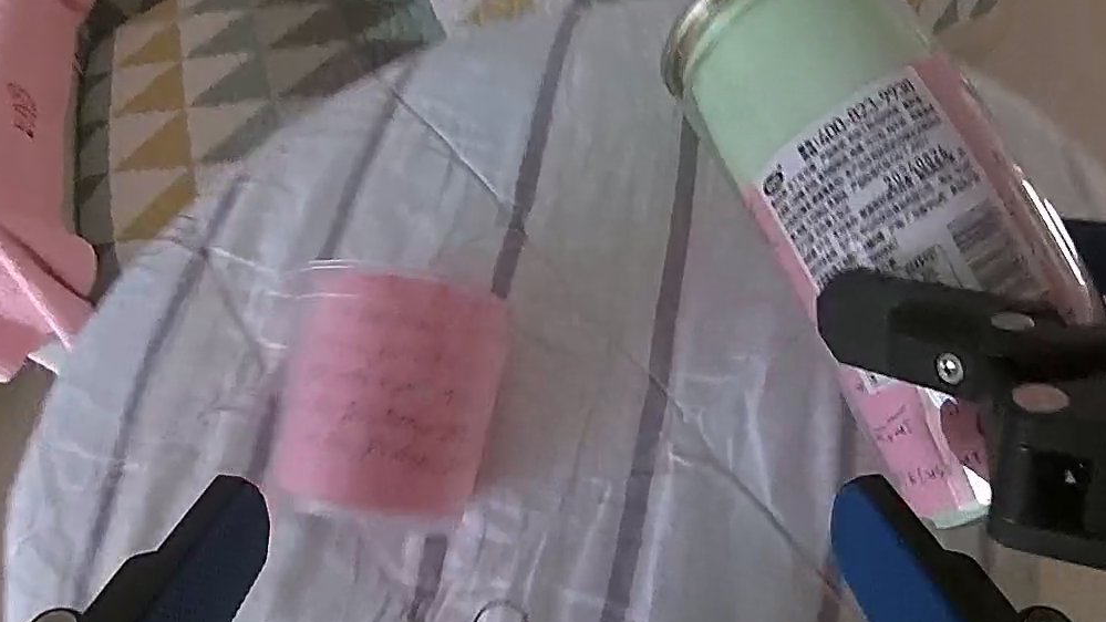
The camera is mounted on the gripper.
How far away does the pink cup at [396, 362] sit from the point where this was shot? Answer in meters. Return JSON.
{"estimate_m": 0.178}
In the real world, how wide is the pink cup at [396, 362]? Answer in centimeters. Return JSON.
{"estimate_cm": 6.0}
